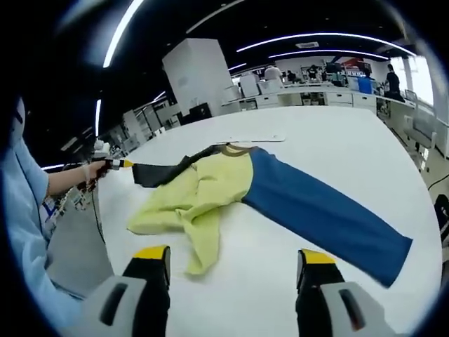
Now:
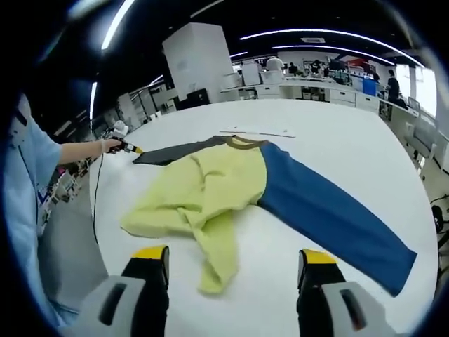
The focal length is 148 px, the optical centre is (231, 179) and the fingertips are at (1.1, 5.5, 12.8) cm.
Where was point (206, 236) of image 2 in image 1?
[193, 227]
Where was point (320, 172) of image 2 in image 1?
[307, 171]
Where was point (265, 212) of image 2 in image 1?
[248, 207]
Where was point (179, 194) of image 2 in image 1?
[177, 197]
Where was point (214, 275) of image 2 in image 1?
[198, 260]
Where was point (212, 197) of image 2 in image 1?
[202, 197]
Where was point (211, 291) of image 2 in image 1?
[194, 273]
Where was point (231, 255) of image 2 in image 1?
[213, 243]
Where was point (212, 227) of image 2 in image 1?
[200, 220]
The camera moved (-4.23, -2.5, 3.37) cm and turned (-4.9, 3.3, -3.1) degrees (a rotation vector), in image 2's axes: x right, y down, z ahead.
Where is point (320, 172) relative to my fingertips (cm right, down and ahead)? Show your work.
In image 1: (307, 171)
Lens distortion: too large to triangulate
Depth ~ 27.7 cm
Right of the camera ~ 19.2 cm
Down from the camera ~ -1.6 cm
From the fingertips = (right, down, depth) - fingertips = (19.2, -1.6, 27.7) - (1.1, 5.5, 12.8) = (18.1, -7.1, 14.9) cm
If I closed now, would that point be between the fingertips? no
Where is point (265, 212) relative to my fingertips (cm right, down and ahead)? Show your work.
In image 1: (248, 207)
Lens distortion: small
With the camera's turn undone = (248, 207) rotated by (4.9, -3.3, 3.1) degrees = (238, 195)
Disparity in x = 238 - 265 = -27 px
Pixels from centre = 238 - 231 = 7 px
Depth = (focal length * move right - pixels from centre * move ahead) / disparity = (148 * (-4.23) - 7 * 3.37) / (-27) = (-626.04 - 23.59) / (-27) = -649.63 / (-27) = 24.1 cm
Right of the camera ~ 5.7 cm
Down from the camera ~ 5.5 cm
From the fingertips = (right, down, depth) - fingertips = (5.7, 5.5, 24.1) - (1.1, 5.5, 12.8) = (4.6, 0.0, 11.3) cm
If I closed now, would that point be between the fingertips? no
